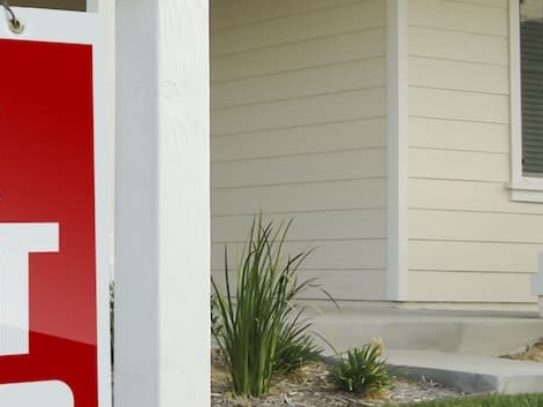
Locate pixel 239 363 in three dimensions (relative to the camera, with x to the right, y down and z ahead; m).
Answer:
(-0.15, 0.71, 6.17)

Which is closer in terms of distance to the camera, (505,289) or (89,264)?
(89,264)

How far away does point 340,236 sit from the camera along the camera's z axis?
32.2 ft

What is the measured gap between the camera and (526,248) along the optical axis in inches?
399

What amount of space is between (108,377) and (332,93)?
8206 mm

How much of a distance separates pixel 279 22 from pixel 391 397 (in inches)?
179

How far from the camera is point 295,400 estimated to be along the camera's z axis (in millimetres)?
6251

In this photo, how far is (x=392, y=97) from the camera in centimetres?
953

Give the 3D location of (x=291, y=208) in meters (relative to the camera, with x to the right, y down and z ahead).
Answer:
(0.14, 0.03, 10.19)

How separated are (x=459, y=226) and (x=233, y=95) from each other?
2114mm

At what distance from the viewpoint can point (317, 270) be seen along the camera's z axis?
9.94 m

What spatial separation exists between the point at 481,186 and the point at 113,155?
8.26 m

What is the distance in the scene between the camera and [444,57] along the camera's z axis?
32.1 ft

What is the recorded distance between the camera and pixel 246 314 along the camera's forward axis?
6.17 meters

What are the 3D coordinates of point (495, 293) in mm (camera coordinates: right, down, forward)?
(1560, 629, 9872)

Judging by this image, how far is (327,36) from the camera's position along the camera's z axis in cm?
1002

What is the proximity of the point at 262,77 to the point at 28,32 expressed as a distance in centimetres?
879

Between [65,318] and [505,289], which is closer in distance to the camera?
[65,318]

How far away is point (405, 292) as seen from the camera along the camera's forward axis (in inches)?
370

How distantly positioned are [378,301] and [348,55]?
5.78 feet
